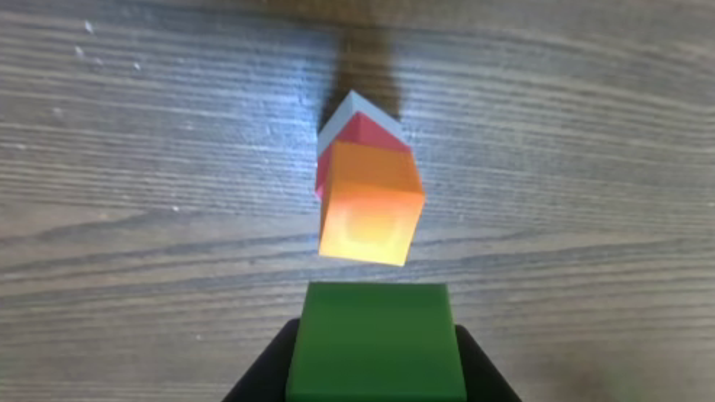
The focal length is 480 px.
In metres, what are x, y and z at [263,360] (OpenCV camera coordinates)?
(-0.015, 0.025, 0.076)

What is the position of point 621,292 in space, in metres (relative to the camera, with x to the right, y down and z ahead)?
(0.150, 0.052, 0.262)

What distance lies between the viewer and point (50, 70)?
0.610ft

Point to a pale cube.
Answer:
(344, 119)

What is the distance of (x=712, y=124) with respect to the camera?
210 mm

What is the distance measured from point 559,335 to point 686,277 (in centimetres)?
7.8

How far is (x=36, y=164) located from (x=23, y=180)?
0.011m

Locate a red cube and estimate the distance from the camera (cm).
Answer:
(374, 132), 16.8 cm

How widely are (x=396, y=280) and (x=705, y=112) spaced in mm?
165

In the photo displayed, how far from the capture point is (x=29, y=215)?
0.716ft

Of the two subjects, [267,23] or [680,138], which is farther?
[680,138]

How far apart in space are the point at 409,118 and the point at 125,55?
4.51 inches

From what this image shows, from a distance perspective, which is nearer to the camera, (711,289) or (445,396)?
(445,396)

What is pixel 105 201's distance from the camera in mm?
217

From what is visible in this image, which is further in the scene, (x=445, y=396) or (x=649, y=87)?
(x=649, y=87)

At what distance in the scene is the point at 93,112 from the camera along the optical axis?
0.640 feet

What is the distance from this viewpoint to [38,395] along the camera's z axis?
28.1 centimetres

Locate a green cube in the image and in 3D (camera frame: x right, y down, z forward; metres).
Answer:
[376, 363], at (0.003, 0.025, 0.074)

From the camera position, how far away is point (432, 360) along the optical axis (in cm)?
7.5

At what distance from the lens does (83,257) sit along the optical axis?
232 millimetres
